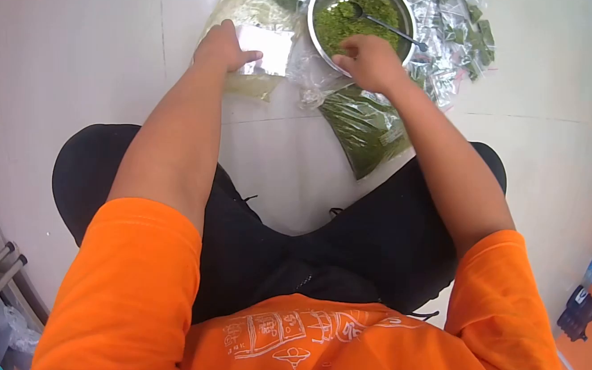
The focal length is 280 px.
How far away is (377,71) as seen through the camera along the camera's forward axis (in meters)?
0.333

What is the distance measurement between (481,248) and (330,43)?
0.446m

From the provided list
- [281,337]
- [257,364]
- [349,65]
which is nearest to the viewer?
[257,364]

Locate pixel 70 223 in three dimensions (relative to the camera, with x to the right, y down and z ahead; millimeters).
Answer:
(-280, 51, 256)

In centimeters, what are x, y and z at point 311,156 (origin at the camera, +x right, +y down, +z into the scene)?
(3.5, -6.5, 62.0)

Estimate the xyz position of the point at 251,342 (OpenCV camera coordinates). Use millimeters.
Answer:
(-34, 127, 193)

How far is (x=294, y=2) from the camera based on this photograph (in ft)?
1.559

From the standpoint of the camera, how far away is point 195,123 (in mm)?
261

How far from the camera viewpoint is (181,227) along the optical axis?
188 mm

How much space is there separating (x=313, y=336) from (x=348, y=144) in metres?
0.442

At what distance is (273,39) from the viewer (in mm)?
502

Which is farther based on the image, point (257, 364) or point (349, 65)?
point (349, 65)

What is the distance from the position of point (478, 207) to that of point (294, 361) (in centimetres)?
25.8

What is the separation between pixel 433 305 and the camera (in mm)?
415

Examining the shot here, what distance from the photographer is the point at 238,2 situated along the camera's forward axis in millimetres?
463

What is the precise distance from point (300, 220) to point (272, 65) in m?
0.366

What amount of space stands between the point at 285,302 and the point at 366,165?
383mm

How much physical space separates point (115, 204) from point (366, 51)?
1.168 ft

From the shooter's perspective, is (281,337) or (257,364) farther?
(281,337)

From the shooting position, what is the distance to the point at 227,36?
0.414m

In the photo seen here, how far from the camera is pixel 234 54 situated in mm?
412

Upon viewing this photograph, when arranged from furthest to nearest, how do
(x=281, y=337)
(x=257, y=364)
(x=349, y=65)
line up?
(x=349, y=65) > (x=281, y=337) > (x=257, y=364)
